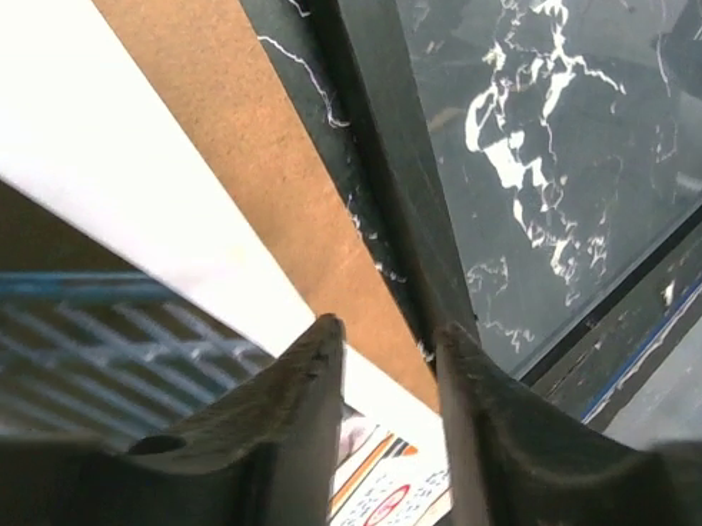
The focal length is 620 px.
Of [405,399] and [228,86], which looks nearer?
[228,86]

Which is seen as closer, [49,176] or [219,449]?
[219,449]

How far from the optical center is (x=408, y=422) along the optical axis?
26.2 cm

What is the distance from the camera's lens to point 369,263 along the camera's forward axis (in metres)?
0.20

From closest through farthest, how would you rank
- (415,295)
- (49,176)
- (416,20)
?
(49,176) < (416,20) < (415,295)

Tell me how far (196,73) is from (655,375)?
446mm

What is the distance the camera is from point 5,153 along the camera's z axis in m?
0.12

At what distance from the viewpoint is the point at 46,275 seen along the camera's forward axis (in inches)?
5.46

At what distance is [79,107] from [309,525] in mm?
90

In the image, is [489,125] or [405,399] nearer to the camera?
[489,125]

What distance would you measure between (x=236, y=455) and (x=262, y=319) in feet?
0.38

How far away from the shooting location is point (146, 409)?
17.4 centimetres

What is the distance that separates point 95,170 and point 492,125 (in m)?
0.13

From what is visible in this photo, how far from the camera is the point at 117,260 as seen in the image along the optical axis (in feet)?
0.48

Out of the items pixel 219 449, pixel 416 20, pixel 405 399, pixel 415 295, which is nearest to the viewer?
pixel 219 449

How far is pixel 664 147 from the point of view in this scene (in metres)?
0.29

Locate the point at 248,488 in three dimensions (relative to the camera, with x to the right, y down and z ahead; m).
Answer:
(-0.010, 0.022, 0.062)

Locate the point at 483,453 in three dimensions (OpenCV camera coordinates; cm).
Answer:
(1.7, 2.4, 7.8)

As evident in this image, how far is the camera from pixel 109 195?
0.452 ft

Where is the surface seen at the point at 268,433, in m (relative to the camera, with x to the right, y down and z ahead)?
(-0.010, 0.021, 0.079)

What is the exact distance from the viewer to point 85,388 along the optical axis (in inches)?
6.26

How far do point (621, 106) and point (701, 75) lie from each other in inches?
2.51

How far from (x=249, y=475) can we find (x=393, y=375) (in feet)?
0.59
